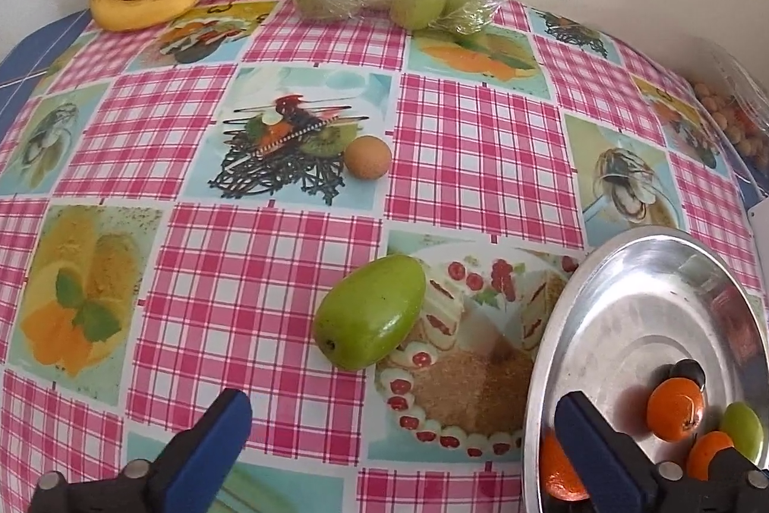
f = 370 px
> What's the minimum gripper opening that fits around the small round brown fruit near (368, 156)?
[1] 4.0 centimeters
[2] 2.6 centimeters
2
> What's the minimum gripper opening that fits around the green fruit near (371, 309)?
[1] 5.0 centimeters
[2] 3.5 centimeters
2
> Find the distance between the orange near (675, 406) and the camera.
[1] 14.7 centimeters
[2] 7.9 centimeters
1
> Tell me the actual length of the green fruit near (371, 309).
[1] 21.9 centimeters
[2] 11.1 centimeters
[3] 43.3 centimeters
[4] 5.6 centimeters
4
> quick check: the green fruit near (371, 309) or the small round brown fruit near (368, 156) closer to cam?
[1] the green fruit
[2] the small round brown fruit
1
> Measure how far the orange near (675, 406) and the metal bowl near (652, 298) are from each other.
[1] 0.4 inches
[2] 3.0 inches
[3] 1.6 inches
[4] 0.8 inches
2
